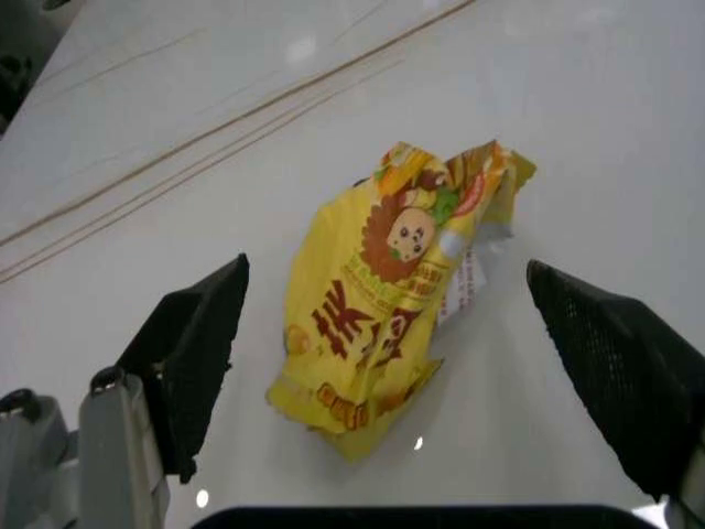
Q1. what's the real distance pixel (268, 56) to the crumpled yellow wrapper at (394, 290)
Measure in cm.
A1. 21.3 centimetres

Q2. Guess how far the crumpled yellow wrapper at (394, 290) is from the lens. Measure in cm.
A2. 12.3 centimetres

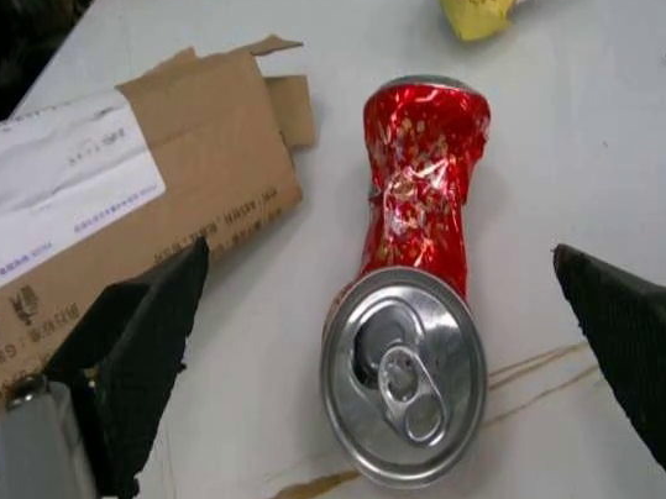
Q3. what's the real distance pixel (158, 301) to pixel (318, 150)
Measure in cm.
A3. 15.3 centimetres

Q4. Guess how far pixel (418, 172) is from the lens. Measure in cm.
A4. 16.7 centimetres

